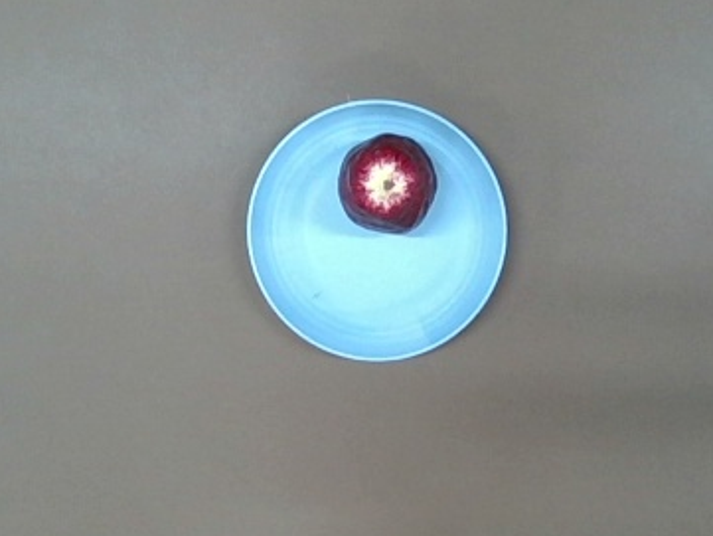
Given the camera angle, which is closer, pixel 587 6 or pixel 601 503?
pixel 587 6

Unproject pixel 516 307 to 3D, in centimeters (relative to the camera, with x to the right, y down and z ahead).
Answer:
(12.9, 3.2, 61.4)

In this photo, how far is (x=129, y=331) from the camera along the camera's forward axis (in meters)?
0.64

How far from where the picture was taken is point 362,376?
24.70 inches

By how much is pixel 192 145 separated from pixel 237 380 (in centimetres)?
19.3

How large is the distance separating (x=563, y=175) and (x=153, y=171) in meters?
0.33

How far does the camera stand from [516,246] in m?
0.61

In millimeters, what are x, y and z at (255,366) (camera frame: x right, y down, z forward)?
(-83, 82, 632)

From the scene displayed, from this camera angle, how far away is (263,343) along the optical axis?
2.066 feet

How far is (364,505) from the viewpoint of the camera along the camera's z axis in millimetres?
639

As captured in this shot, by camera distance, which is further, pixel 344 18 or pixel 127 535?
pixel 127 535

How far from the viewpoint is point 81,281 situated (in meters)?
0.63

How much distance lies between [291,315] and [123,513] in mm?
233

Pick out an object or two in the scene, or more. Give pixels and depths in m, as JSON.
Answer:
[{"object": "blue plate", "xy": [372, 295], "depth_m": 0.615}, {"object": "apple", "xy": [390, 184], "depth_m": 0.526}]

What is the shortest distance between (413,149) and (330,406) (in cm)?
22.7

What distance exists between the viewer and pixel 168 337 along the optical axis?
0.63 meters

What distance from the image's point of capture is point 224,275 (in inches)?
24.63
